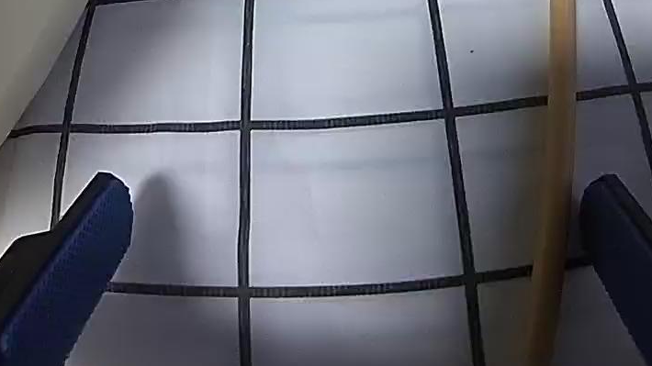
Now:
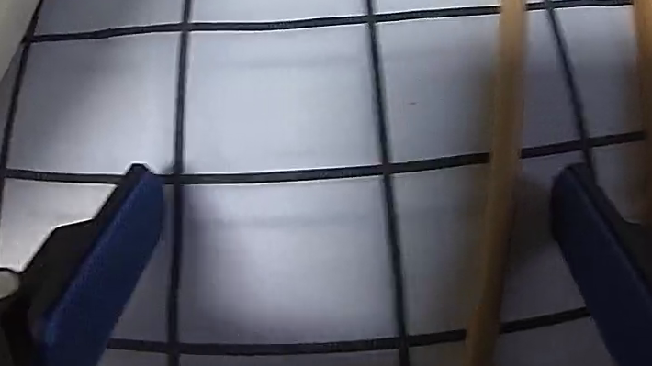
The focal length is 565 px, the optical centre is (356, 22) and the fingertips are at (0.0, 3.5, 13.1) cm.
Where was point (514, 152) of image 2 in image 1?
[570, 95]
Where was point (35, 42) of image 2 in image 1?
[100, 4]
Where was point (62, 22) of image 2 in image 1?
out of view
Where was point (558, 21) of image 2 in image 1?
out of view
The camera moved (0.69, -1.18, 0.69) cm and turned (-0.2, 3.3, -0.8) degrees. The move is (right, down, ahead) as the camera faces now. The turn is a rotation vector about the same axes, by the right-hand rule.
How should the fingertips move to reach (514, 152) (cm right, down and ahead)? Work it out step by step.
In image 1: (570, 95)
Lens distortion: small
Without the rotation = (570, 95) rotated by (0.2, -3.3, 0.8) degrees = (532, 94)
Parallax in y = 94 - 152 = -58 px
Pixels from centre = 94 - 22 = 72 px
Depth = (focal length * move down - pixels from centre * move ahead) / parallax = (565 * (-1.18) - 72 * 0.69) / (-58) = (-666.7 - 49.68) / (-58) = -716.38 / (-58) = 12.4 cm
Right of the camera: about 3.6 cm
Down from the camera: about 3.0 cm
Offset = (right, down, depth) - fingertips = (3.6, 3.0, 12.4) - (0.0, 3.5, 13.1) = (3.6, -0.5, -0.7) cm
Between the fingers? maybe
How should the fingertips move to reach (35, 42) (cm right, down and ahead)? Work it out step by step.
In image 1: (100, 4)
Lens distortion: too large to triangulate
Depth by eye: about 13.6 cm
Right of the camera: about -8.8 cm
Down from the camera: about 0.6 cm
Offset = (right, down, depth) - fingertips = (-8.8, 0.6, 13.6) - (0.0, 3.5, 13.1) = (-8.8, -2.9, 0.5) cm
Between the fingers? no
